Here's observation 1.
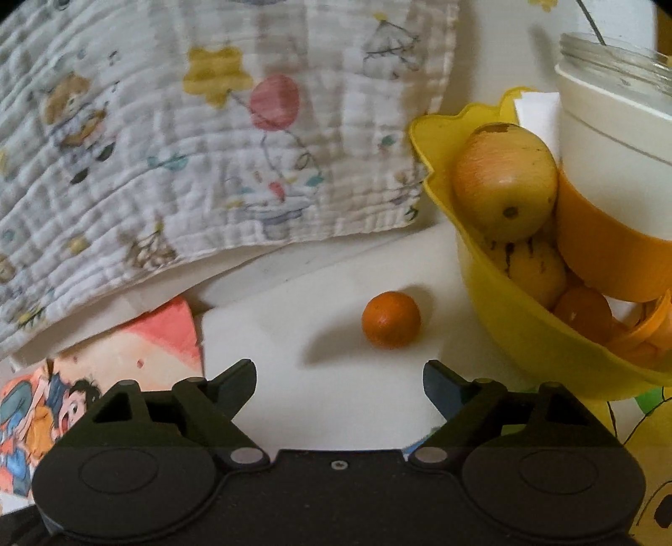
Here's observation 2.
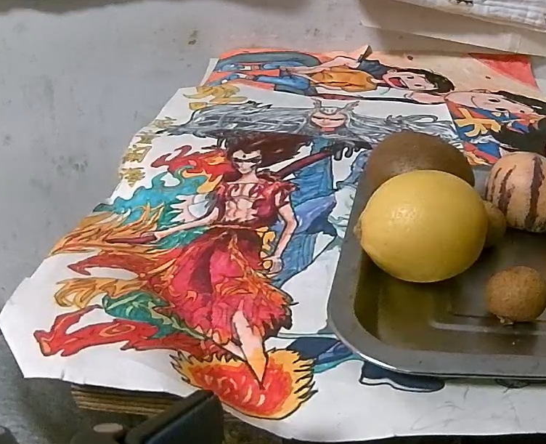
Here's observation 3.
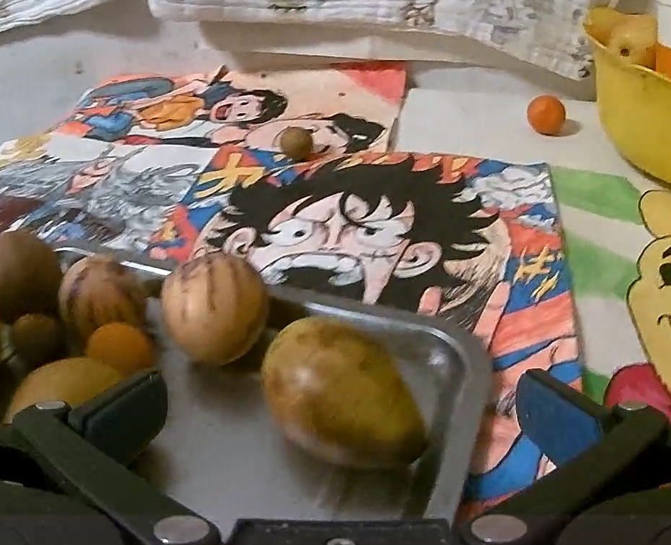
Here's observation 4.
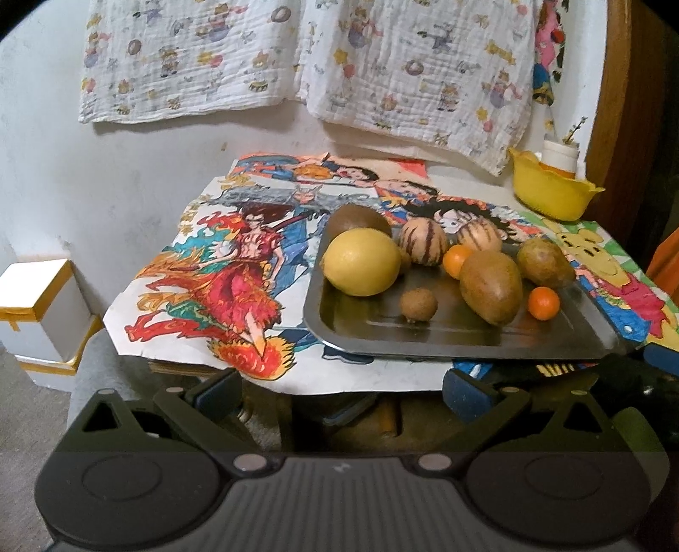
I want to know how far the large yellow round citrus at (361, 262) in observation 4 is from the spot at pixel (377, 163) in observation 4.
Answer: Somewhere around 448 mm.
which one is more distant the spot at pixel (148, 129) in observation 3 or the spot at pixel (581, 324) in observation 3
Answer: The spot at pixel (148, 129) in observation 3 is the more distant one.
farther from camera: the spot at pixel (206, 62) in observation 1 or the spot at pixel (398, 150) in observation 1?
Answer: The spot at pixel (398, 150) in observation 1, I'd say.
